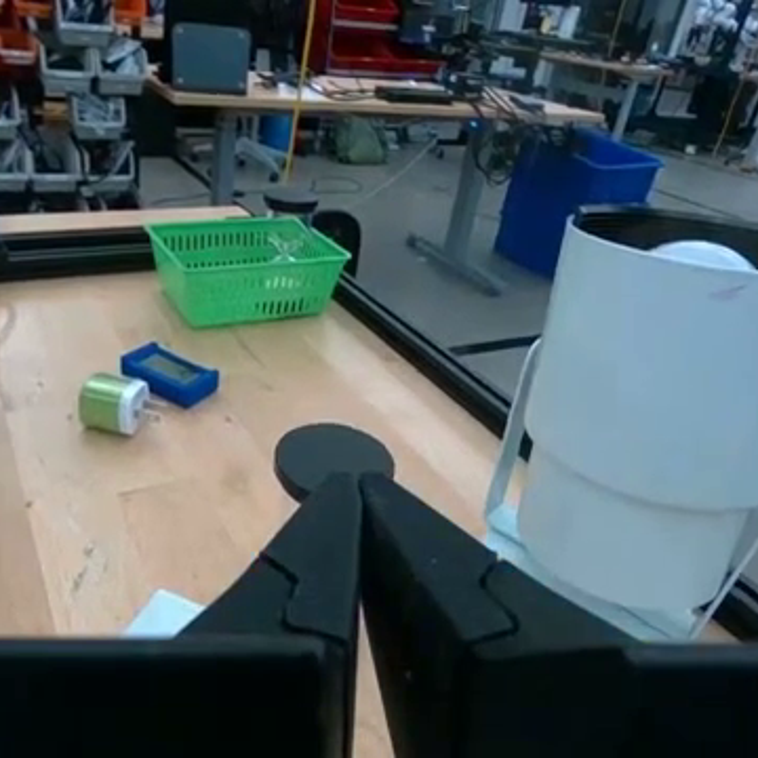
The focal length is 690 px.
The longest side of the green tray is approximately 15.4 cm.
